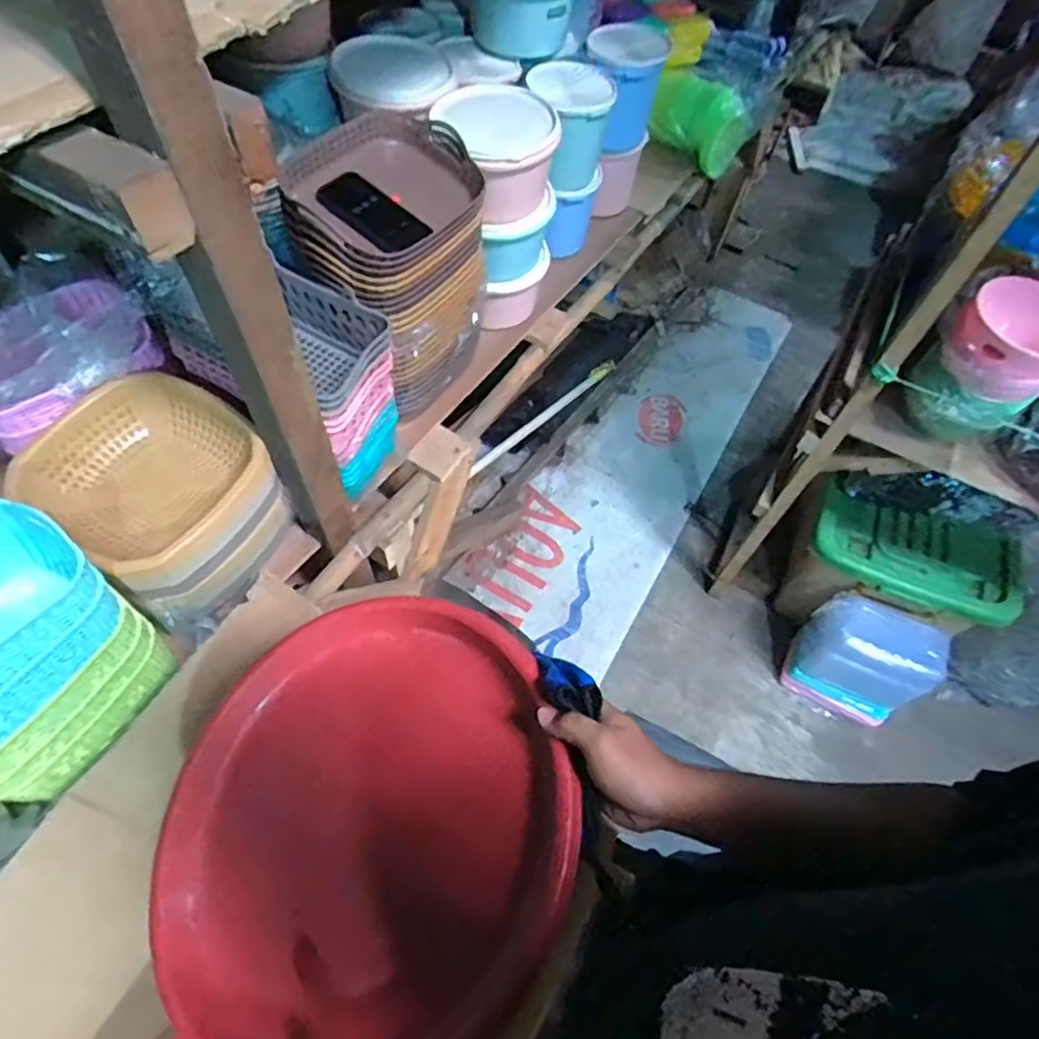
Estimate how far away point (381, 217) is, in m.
0.80
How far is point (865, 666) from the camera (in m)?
1.28
